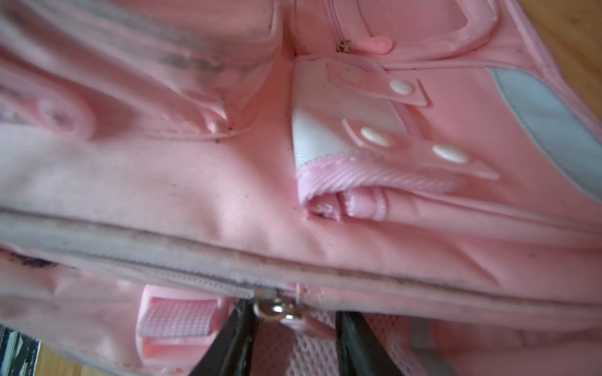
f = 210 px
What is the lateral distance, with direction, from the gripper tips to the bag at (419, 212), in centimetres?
Roughly 4.5 centimeters to the right for the bag at (419, 212).

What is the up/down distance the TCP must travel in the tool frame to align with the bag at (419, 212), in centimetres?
Jog 4.5 centimeters up.

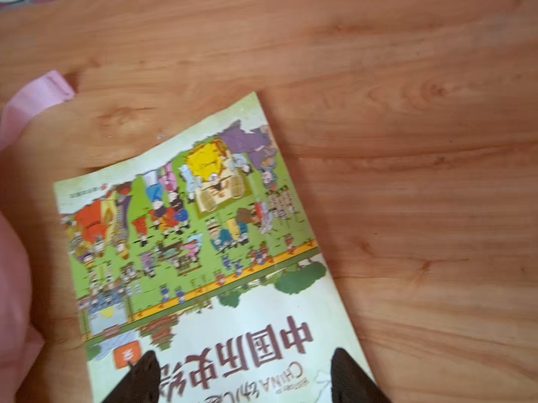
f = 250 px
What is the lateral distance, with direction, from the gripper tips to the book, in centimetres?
Roughly 2.9 centimeters to the left for the book.

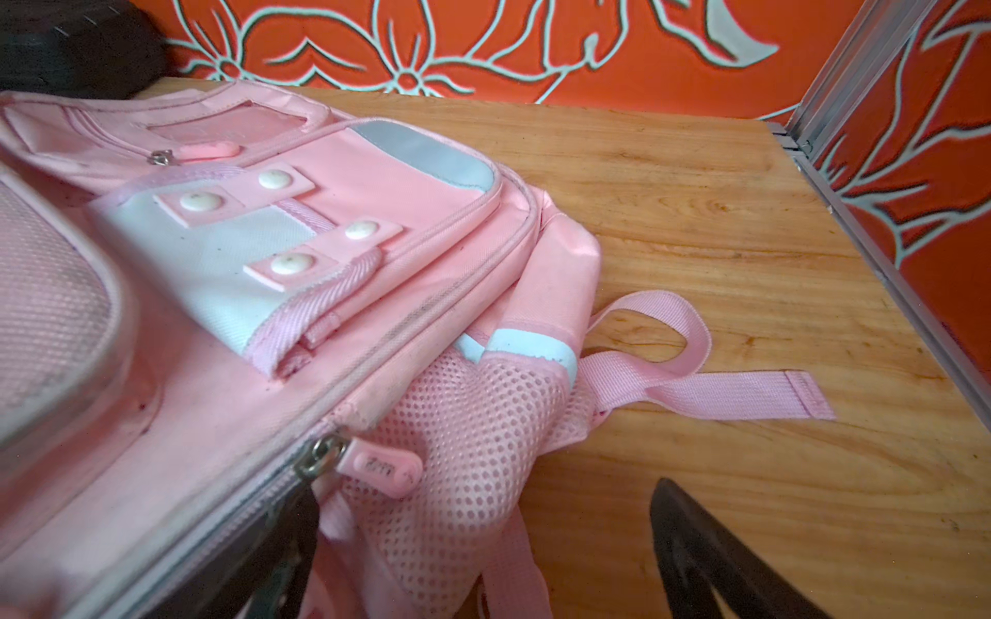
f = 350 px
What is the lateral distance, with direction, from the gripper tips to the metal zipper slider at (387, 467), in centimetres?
Roughly 2.7 centimeters to the left for the metal zipper slider at (387, 467).

